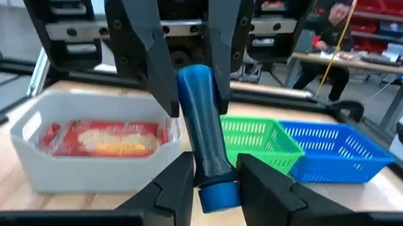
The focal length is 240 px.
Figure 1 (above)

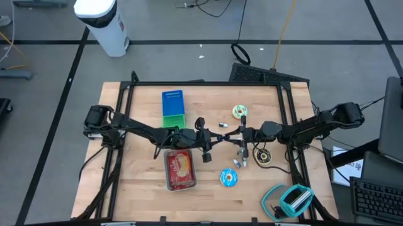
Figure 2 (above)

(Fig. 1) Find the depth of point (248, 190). 86 millimetres
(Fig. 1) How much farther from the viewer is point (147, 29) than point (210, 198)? 40 millimetres
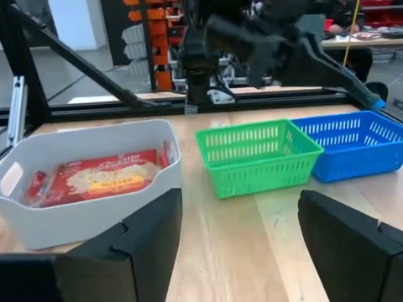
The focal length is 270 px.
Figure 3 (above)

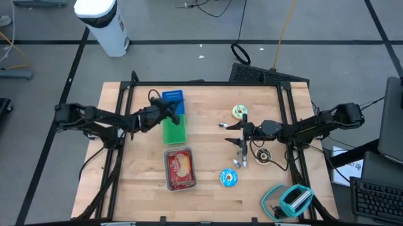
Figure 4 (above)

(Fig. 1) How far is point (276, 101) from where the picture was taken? 663 millimetres
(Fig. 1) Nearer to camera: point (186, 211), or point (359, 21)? Point (186, 211)
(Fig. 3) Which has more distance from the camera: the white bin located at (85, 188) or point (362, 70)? Point (362, 70)
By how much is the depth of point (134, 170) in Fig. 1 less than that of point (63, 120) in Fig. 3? 345 millimetres
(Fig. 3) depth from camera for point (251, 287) 243 millimetres
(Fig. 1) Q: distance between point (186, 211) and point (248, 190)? 24 millimetres
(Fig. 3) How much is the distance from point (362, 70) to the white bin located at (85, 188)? 2743 millimetres
